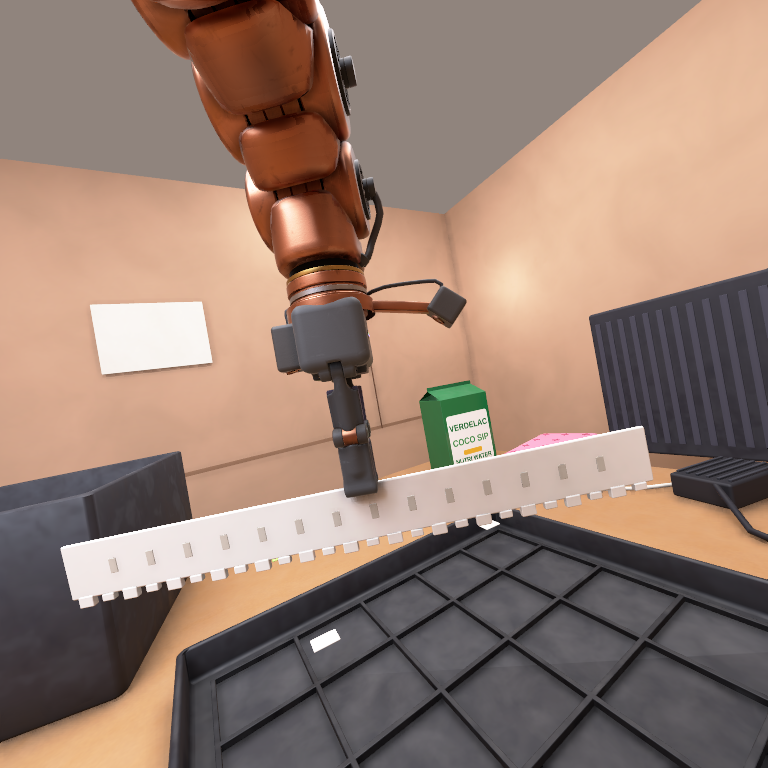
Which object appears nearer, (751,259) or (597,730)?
(597,730)

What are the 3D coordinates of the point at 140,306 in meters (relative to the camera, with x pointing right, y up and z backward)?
(-1.162, 0.370, -1.611)

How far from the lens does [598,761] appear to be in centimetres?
30.7

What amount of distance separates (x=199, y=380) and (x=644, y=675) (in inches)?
72.68

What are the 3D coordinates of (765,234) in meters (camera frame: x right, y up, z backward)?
(1.396, 0.547, -1.235)

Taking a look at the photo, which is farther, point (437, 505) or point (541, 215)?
point (541, 215)

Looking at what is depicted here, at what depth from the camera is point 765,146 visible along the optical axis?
1.204 meters

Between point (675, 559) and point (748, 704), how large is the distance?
0.192 meters

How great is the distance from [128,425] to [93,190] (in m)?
1.107

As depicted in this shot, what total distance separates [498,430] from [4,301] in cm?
272.9

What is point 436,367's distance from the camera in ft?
8.046

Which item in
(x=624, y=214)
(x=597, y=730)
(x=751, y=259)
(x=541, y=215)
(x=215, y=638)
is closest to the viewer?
(x=597, y=730)

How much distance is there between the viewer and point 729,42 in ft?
4.069

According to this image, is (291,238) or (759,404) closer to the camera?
(291,238)

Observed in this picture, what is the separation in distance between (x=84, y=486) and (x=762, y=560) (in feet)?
4.633

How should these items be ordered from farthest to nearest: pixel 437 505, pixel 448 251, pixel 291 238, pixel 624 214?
pixel 448 251 > pixel 624 214 > pixel 437 505 > pixel 291 238

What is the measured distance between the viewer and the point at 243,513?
0.271 meters

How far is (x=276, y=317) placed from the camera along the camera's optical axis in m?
1.928

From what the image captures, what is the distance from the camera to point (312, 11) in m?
0.179

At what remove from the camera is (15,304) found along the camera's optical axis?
4.629ft

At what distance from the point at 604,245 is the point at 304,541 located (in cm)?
201.8

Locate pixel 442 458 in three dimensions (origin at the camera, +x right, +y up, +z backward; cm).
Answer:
(22.1, -28.2, -127.6)

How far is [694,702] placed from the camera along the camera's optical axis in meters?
0.342
